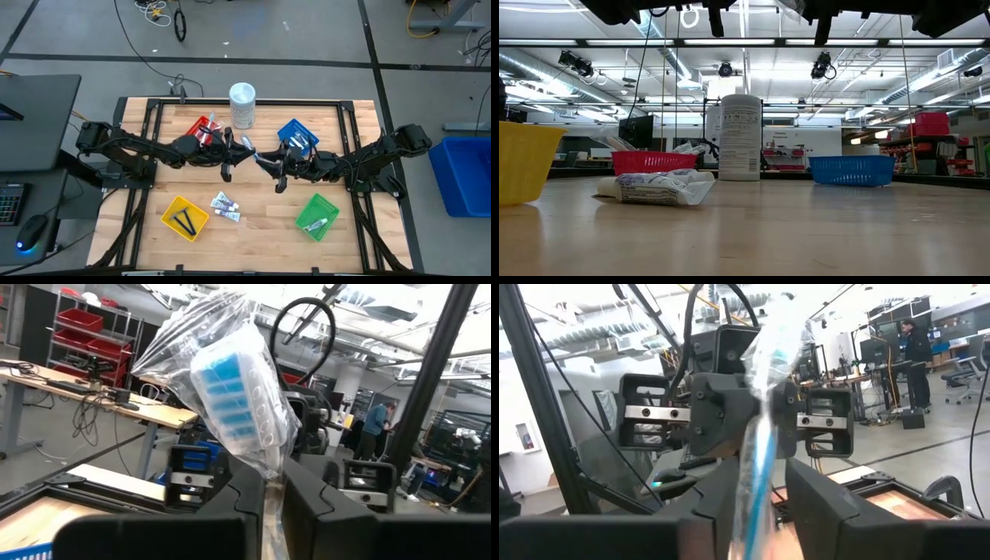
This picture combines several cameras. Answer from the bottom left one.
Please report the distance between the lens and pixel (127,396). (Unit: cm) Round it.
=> 193
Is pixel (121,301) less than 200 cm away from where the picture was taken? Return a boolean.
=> false
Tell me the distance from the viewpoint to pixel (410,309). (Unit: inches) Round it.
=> 144
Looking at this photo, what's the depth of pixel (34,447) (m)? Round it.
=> 2.44
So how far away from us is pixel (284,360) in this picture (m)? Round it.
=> 4.86
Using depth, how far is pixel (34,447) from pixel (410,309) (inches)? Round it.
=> 201
